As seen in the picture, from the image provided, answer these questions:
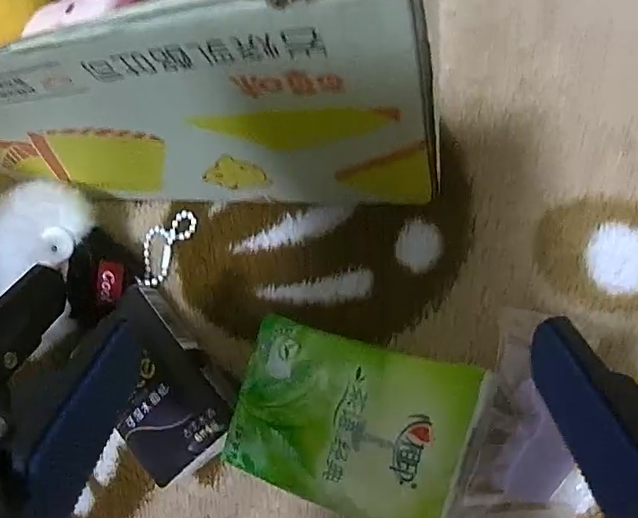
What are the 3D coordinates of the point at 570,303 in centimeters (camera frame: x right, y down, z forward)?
(8.6, 1.8, 16.1)

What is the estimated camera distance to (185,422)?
165 millimetres

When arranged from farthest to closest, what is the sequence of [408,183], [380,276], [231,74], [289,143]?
[380,276] → [408,183] → [289,143] → [231,74]

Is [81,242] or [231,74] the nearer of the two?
[231,74]

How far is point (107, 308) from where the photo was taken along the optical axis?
0.600ft

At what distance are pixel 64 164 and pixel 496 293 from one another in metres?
0.161

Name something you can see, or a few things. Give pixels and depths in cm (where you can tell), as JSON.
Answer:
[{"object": "green tissue pack", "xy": [362, 424], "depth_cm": 13.7}, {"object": "ball chain", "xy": [167, 243]}, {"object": "box", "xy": [174, 95], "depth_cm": 11.2}]

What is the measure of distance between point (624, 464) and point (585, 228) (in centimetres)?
11.5

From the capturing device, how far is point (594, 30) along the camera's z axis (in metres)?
0.177

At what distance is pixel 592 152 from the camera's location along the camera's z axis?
16.8 centimetres

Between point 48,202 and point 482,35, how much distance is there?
18.5 cm

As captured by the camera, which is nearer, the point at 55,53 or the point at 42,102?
the point at 55,53

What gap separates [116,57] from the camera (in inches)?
3.77

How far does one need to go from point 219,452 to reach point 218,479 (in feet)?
0.056

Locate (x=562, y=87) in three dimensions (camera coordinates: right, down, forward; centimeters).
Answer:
(9.7, -6.6, 17.6)

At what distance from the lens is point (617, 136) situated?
0.166 meters

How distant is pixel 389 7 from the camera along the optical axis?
78mm

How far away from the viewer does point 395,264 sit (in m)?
0.179
